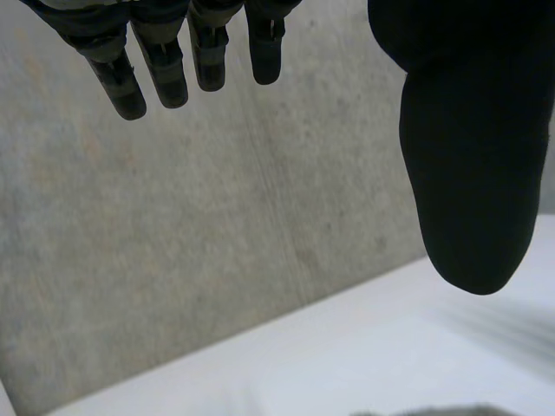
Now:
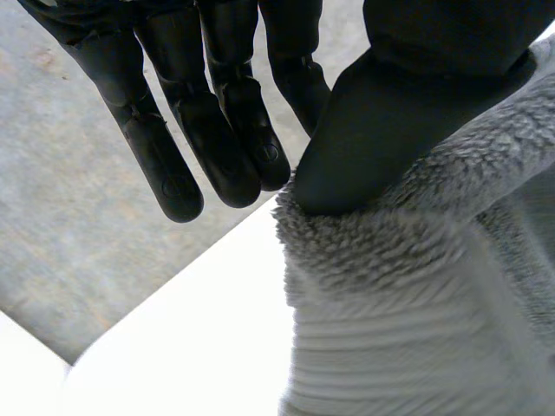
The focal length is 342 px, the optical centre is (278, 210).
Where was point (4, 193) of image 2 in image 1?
[44, 249]
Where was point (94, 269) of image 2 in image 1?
[87, 339]
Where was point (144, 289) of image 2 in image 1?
[122, 371]
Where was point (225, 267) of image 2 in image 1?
[203, 385]
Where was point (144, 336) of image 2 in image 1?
out of view
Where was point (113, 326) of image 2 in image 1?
[78, 399]
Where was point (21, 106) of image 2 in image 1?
[90, 184]
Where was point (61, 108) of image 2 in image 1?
[120, 195]
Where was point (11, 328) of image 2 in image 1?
out of view
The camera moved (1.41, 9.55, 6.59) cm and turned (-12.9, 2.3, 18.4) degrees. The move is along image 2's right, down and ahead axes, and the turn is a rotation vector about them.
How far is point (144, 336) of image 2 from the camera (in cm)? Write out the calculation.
Same point in image 1: out of view, so can't triangulate
Depth: about 50.8 cm
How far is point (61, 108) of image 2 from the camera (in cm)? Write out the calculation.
Same point in image 1: (120, 195)
Lens distortion: small
Without the rotation = (120, 195) rotated by (12.9, -2.3, -18.4) degrees = (91, 172)
Disparity in y = 172 - 108 = 64 px
Pixels from centre = 172 - 210 = -38 px
Depth = (focal length * move down - pixels from centre * move ahead) / disparity = (342 * 9.55 - (-38) * 6.59) / 64 = (3266.1 - (-250.42)) / 64 = 3516.52 / 64 = 54.9 cm
